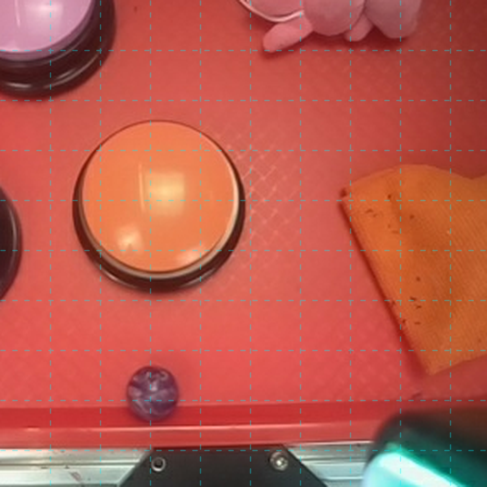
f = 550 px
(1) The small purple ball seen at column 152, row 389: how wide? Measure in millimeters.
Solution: 25mm
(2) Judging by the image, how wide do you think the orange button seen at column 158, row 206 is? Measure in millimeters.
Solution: 77mm
